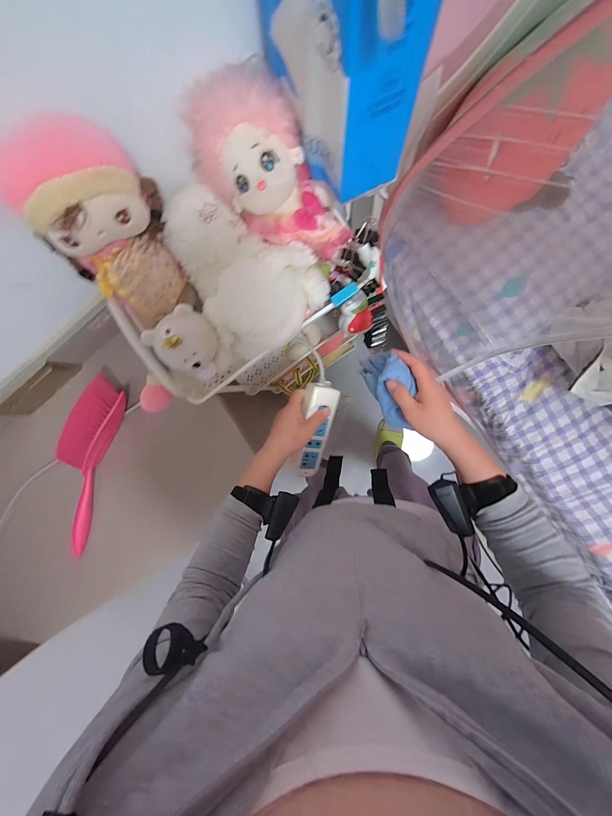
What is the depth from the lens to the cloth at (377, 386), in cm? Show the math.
Edges: (374, 355), (412, 428)
Real size across the line of sight ≈ 12.0 cm
Size in pixels = √((412 - 374)² + (428 - 355)²) = 82 px
Focal length ≈ 300 px
Distance = focal length × real size / size in pixels = 300 × 12.0 / 82 = 43.9 cm
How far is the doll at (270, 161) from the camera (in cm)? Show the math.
Edges: (231, 64), (325, 262)
Real size across the line of sight ≈ 30.2 cm
Size in pixels = √((325 - 231)² + (262 - 64)²) = 219 px
Distance = focal length × real size / size in pixels = 300 × 30.2 / 219 = 41.4 cm
